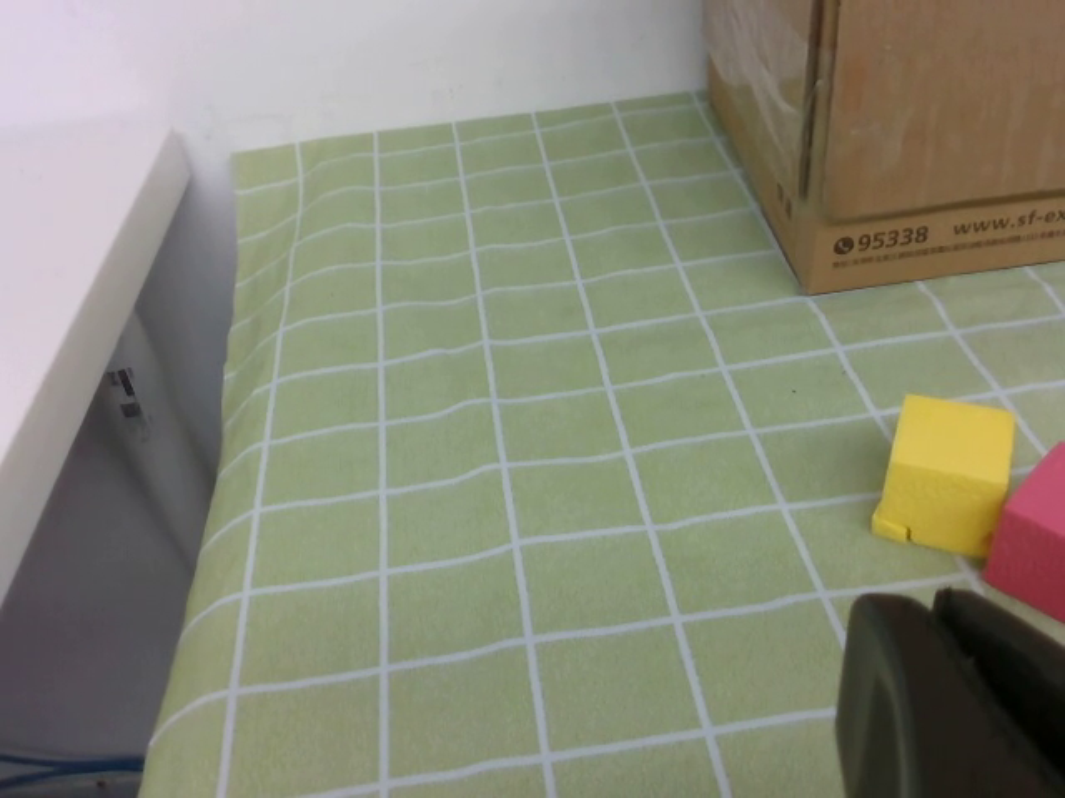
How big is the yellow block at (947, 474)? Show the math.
Actual span ≈ 5.0 cm
Edges: (932, 545), (963, 402)
Span in pixels = √((963 - 932)² + (545 - 402)²) = 146 px
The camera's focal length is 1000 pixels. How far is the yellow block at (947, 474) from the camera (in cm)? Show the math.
Depth = focal length × actual span / span in pixels = 1000 × 5.0 / 146 = 34.2 cm
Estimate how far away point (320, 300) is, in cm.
50.6
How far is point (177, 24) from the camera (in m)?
0.59
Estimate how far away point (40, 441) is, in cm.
43.9
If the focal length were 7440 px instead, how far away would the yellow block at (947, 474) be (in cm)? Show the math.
Depth = focal length × actual span / span in pixels = 7440 × 5.0 / 146 = 254.8 cm
